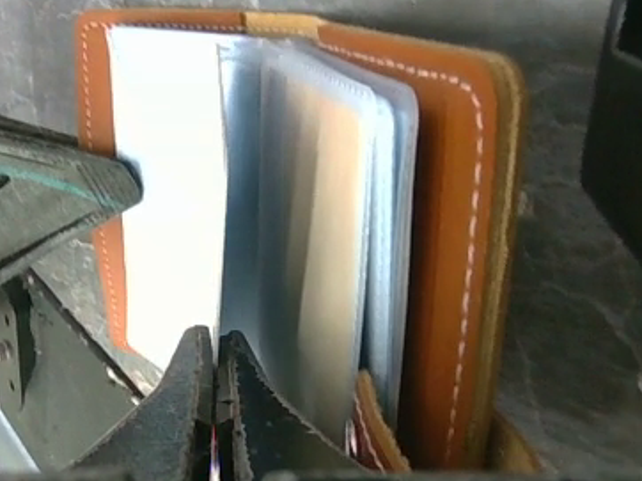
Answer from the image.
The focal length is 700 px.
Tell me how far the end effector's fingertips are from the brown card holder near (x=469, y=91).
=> About 79 mm straight-line.
